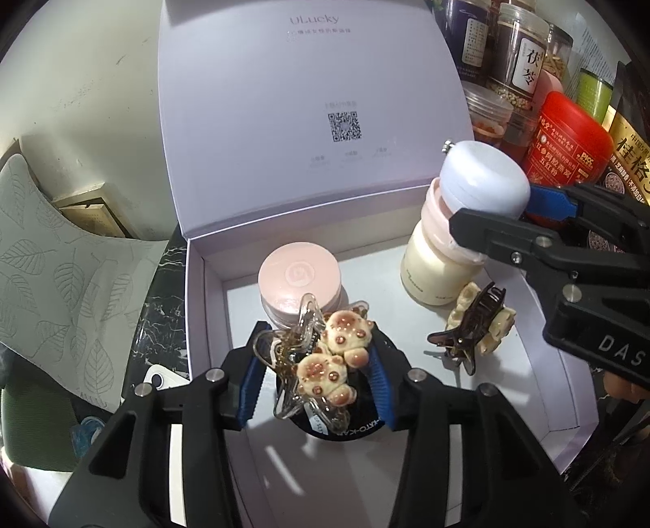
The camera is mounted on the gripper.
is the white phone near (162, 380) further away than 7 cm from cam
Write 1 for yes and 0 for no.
1
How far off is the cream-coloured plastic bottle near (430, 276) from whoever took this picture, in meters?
Roughly 0.143 m.
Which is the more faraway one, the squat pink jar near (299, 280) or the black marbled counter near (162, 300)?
I'd go with the black marbled counter.
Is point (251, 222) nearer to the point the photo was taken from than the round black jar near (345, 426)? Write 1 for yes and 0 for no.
0
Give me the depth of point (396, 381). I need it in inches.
2.9 in or so.
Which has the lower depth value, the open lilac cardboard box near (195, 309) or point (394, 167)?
The open lilac cardboard box near (195, 309), it seems.
